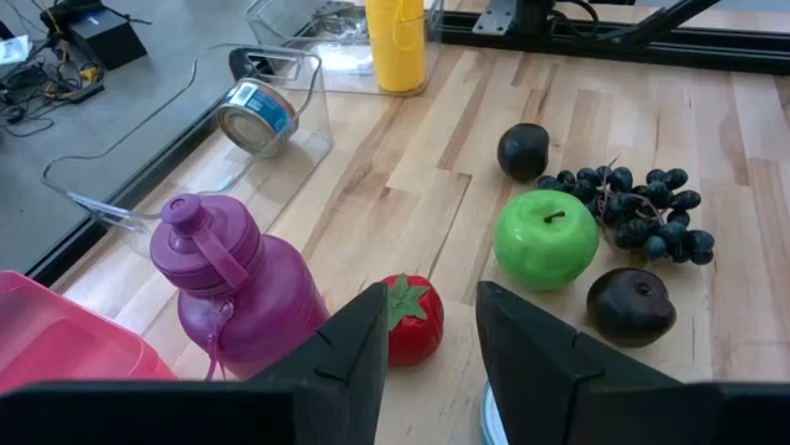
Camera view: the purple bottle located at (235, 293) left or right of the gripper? Looks like left.
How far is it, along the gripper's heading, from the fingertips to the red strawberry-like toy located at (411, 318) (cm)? Around 13.9 cm forward.
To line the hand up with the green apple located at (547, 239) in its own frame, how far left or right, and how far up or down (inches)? Move the gripper 3.9 in right and 2.1 in down.
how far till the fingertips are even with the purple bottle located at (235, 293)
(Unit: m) Around 0.074 m to go.
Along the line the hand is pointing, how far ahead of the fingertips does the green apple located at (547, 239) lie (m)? It's 0.177 m.
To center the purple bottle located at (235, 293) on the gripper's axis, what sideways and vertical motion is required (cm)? It's 9.0 cm left and 4.1 cm down.
